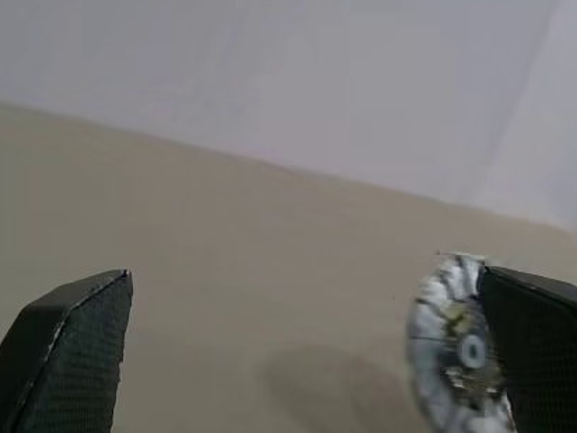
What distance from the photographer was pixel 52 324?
7.1 centimetres

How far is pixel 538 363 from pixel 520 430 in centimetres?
1.5

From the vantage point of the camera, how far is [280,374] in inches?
11.83

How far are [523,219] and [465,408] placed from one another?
0.73m

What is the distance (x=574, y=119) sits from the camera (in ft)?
2.82

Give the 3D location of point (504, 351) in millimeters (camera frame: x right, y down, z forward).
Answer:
(38, 23, 96)

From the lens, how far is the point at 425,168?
0.83 m

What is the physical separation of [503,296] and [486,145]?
0.80 metres

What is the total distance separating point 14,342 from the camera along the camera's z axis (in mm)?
68

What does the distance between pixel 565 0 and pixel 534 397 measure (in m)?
0.86

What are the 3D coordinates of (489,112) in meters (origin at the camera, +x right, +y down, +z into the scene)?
(0.298, -0.153, 0.824)

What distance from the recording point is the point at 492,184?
0.86 meters

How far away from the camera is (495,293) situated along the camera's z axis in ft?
0.33

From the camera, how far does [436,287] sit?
247 mm

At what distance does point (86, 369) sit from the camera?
0.254ft

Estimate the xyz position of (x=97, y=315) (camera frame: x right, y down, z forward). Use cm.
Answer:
(-3.0, 1.6, 8.5)

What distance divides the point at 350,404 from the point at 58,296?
0.24m

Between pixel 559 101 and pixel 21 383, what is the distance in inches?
36.21
